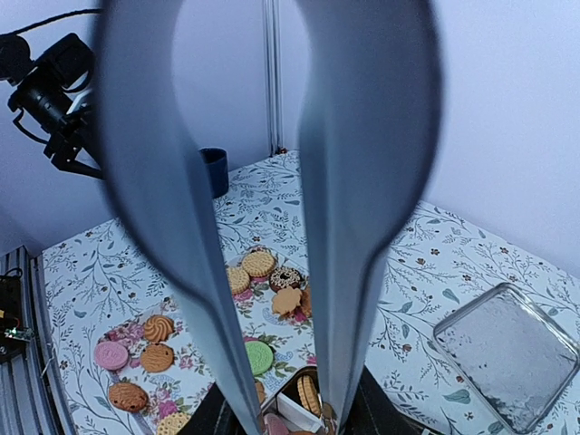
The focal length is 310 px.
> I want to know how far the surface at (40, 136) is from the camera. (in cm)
46.1
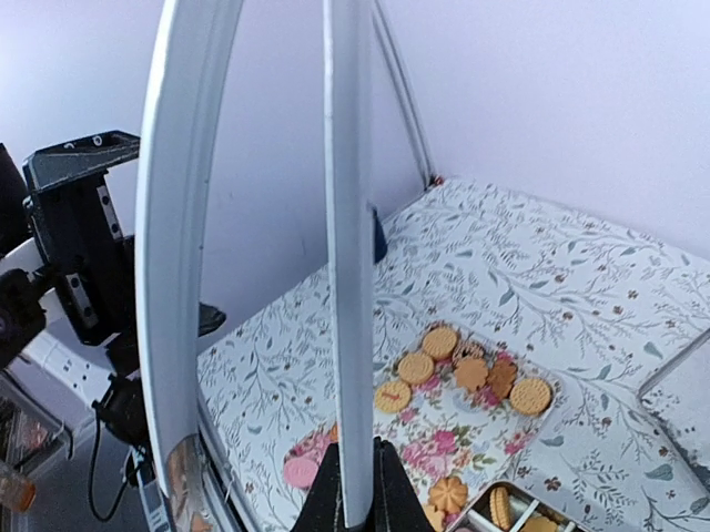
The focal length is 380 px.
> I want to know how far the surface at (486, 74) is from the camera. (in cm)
60.2
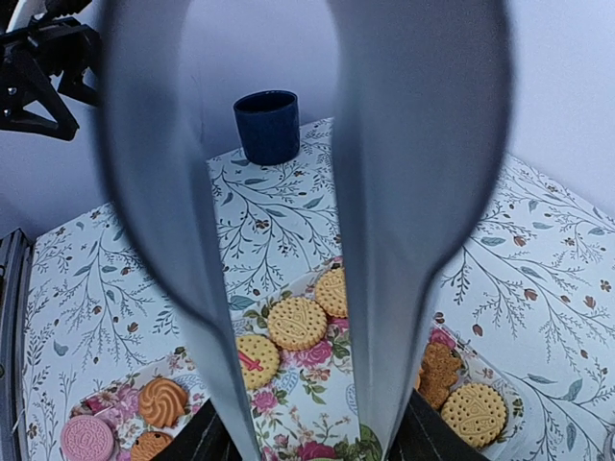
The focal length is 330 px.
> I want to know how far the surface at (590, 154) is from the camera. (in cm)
32.8
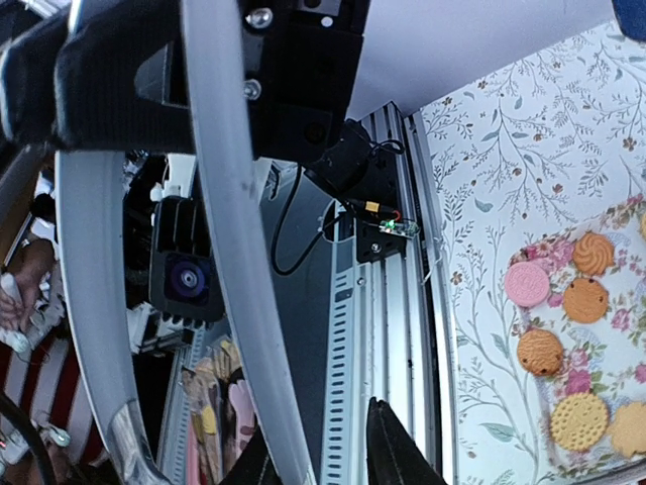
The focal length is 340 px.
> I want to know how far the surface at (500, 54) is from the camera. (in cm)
47.2
